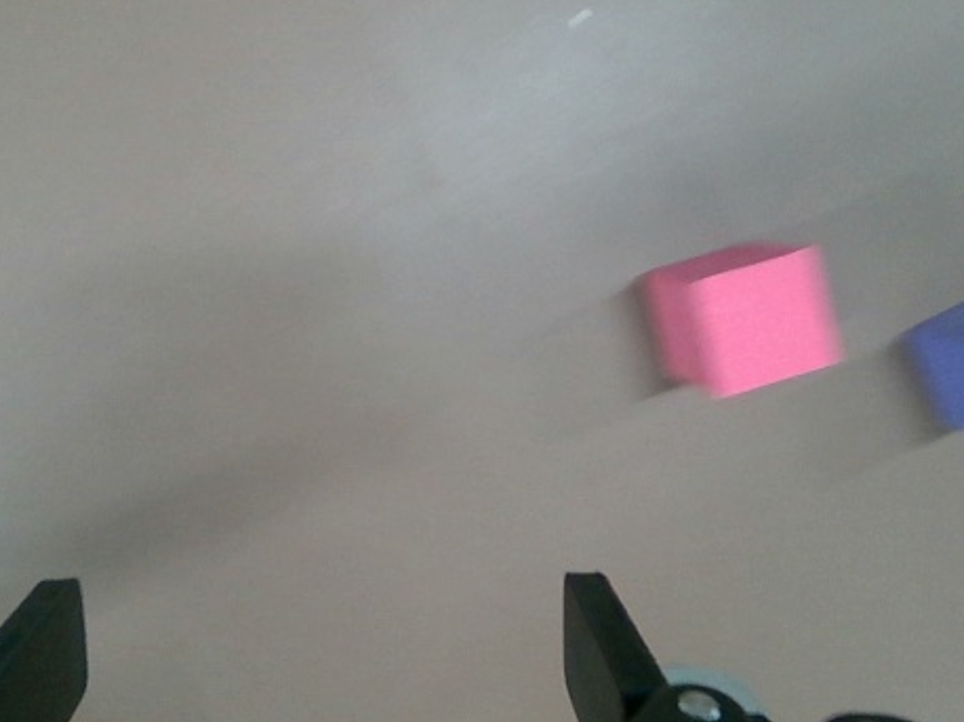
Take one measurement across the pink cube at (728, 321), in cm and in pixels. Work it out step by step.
True size ~ 9.2 cm
Edges: (651, 344), (829, 293)
Size in the image = sqrt((829 - 651)**2 + (344 - 293)**2) = 185 px
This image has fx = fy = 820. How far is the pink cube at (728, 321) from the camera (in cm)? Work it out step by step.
Distance from the camera = focal length * true size / size in the image = 820 * 9.2 / 185 = 40.8 cm
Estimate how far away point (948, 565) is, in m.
0.467
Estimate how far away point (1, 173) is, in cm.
41.8
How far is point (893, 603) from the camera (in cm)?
46.7
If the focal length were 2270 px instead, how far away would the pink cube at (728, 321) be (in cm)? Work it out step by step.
Distance from the camera = focal length * true size / size in the image = 2270 * 9.2 / 185 = 112.9 cm
